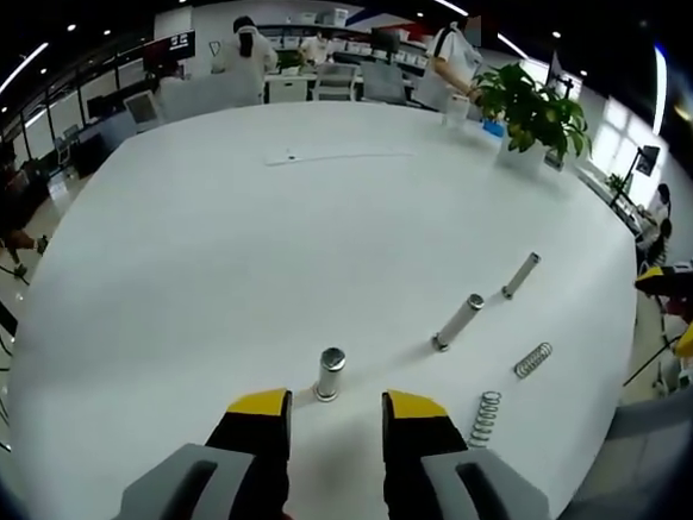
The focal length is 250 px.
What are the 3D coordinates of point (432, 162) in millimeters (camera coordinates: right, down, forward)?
(176, -202, 469)

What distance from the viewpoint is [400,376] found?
16.2cm

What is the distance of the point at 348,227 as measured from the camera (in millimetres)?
274

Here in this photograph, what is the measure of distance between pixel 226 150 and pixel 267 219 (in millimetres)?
270

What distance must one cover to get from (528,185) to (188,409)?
786 millimetres

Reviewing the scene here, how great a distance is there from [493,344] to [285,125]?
625 millimetres

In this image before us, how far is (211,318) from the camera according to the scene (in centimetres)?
17.6

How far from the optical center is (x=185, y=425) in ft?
0.37

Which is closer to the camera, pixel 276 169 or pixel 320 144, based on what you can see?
pixel 276 169

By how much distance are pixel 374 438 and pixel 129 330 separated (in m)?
0.21

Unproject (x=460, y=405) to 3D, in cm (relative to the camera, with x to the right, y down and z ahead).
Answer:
(8.4, 10.4, 14.8)

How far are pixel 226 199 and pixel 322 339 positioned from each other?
0.23 m

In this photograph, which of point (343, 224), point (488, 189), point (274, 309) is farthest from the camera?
point (488, 189)

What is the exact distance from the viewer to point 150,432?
101 mm

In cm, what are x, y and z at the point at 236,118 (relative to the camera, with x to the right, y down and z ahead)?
(-32.9, -43.8, 62.7)

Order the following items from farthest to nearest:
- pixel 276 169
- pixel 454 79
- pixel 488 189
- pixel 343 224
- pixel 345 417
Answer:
pixel 454 79, pixel 488 189, pixel 276 169, pixel 343 224, pixel 345 417

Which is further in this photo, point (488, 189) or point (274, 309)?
point (488, 189)

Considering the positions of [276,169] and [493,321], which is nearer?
[493,321]

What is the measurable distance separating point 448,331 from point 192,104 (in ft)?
3.90

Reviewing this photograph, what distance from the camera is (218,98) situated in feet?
2.80

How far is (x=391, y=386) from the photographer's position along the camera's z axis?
15.6 cm

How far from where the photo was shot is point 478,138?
81.3cm

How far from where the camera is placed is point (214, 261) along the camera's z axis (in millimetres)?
219
